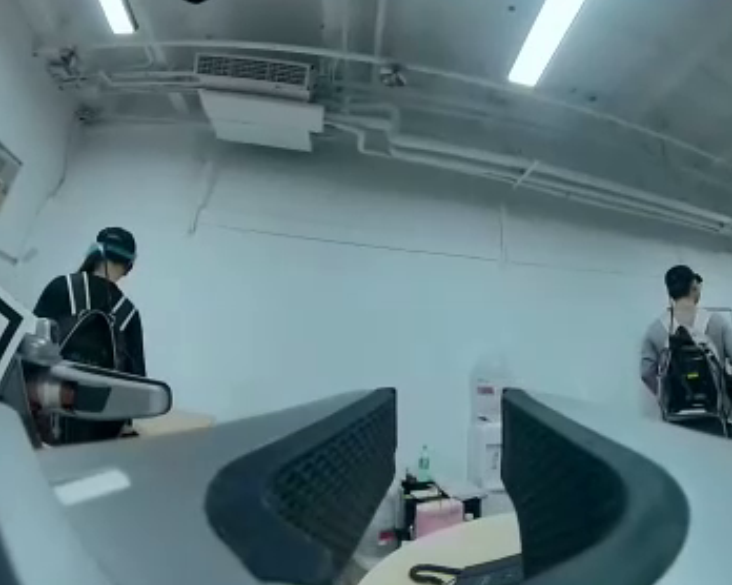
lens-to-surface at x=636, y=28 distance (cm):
138
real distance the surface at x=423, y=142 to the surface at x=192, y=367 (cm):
232
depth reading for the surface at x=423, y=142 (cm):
208
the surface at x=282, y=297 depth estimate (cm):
242
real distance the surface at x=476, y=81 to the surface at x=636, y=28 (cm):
162
